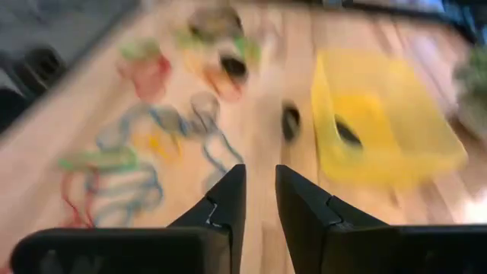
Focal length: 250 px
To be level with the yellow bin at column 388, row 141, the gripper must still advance 8.1 inches.
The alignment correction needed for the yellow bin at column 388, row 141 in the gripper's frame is 7.1 inches right and 2.6 inches down.
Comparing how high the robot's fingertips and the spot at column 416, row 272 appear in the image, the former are higher.
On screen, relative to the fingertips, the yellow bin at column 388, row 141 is higher.
